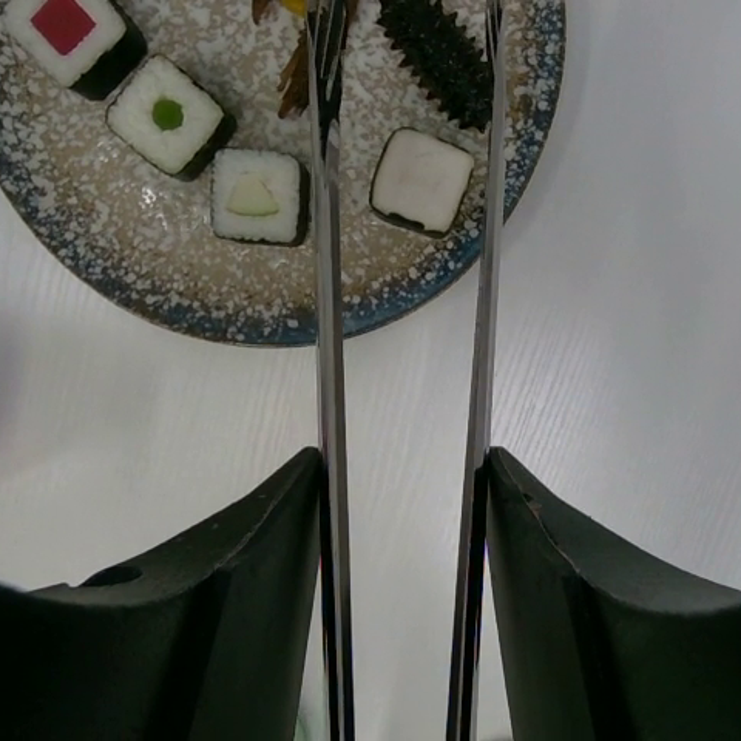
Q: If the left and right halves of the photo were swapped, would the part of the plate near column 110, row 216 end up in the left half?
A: No
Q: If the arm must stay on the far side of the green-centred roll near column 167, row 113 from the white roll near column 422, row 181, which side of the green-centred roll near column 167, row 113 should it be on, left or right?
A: Left
